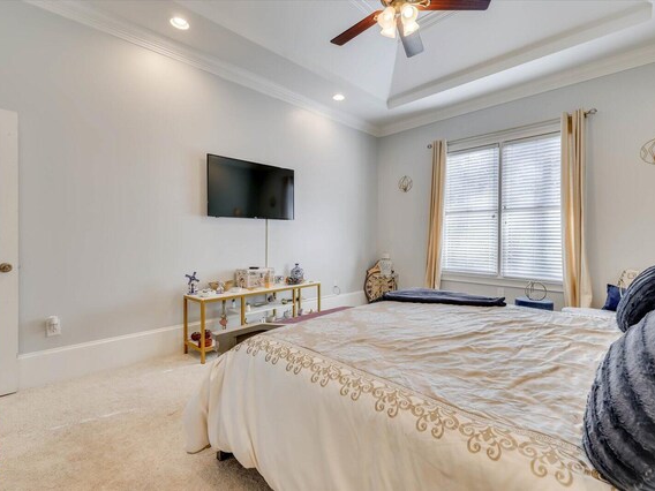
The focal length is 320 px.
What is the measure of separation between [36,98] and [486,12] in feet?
12.8

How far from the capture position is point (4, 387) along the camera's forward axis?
7.81 ft

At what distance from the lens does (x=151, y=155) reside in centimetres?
307

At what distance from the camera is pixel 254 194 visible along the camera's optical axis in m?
3.71

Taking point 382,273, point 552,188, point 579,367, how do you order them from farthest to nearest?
point 382,273
point 552,188
point 579,367

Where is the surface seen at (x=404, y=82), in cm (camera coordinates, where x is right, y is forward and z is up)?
(98, 408, 208)

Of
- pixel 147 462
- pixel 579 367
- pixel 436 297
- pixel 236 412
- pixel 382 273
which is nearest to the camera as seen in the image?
pixel 579 367

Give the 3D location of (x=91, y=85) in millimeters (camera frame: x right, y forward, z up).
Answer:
(-1953, 2757, 1327)

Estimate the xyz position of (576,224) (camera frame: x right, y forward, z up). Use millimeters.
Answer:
(2575, 3246, 221)

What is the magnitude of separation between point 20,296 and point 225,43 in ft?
8.90

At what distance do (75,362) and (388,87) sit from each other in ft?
14.5

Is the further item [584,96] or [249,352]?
[584,96]

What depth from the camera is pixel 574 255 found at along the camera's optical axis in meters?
3.26

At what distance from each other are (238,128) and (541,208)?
356 cm

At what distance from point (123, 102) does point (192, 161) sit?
0.72 metres

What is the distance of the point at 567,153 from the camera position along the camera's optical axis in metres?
3.34

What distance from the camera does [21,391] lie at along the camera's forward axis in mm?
2443

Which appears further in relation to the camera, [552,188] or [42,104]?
[552,188]

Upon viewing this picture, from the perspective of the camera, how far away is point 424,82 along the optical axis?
3.96 meters

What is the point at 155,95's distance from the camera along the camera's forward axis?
10.1ft

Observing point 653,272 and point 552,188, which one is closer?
point 653,272

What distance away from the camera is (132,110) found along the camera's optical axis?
2.96 meters

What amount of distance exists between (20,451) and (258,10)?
11.4 ft
